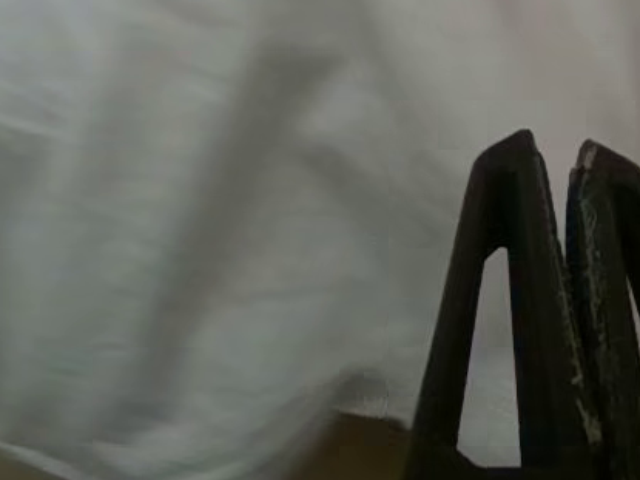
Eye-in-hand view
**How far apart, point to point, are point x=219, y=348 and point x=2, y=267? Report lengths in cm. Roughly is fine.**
8 cm

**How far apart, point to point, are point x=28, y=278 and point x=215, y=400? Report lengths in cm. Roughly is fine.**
8 cm

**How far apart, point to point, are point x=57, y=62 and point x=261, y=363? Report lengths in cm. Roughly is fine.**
14 cm

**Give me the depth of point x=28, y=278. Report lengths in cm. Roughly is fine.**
39 cm

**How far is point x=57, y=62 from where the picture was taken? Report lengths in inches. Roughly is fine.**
13 in

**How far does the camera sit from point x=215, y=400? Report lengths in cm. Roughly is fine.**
41 cm

